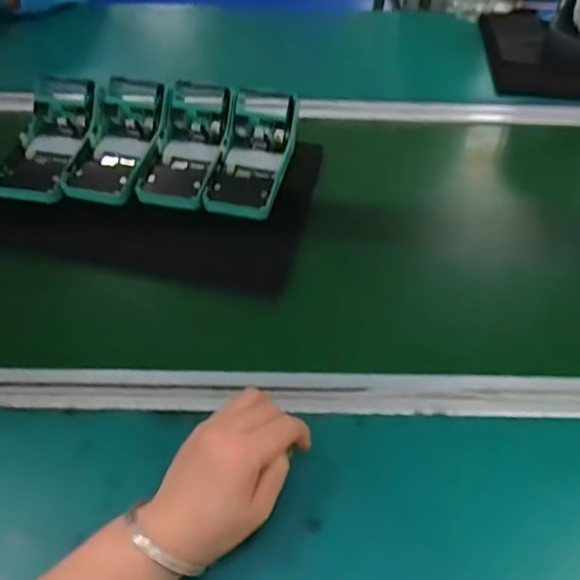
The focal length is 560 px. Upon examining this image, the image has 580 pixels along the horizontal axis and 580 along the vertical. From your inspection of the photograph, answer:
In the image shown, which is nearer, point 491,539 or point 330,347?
point 491,539

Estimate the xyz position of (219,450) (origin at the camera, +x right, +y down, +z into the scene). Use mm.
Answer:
(-46, 106, 371)

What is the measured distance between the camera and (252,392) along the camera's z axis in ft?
1.36

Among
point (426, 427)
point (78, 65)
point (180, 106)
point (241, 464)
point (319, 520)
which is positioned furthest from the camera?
point (78, 65)

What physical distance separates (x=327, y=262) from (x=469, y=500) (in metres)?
0.34

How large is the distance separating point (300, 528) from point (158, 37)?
3.266 feet

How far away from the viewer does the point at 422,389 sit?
1.581 ft

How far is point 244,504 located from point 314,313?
13.69 inches

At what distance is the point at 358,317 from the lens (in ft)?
2.29

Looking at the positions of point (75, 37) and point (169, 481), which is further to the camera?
point (75, 37)

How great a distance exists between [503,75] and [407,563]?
0.72 metres

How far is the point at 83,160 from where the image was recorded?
2.128 feet

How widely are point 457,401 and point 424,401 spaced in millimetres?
28

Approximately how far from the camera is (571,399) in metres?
0.49

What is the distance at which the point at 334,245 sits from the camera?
0.69m

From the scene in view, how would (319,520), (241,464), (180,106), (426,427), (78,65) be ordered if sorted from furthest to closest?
(78,65)
(180,106)
(426,427)
(319,520)
(241,464)

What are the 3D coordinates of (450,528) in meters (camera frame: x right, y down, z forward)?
(0.118, 0.175, 0.414)

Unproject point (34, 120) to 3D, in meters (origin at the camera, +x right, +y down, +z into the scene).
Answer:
(-0.311, -0.206, 0.687)

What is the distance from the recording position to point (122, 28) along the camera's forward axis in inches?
40.76

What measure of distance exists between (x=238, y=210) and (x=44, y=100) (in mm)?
307

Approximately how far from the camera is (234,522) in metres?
0.36

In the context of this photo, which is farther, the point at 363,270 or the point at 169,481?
the point at 363,270

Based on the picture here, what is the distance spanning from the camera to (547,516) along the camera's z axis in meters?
0.42
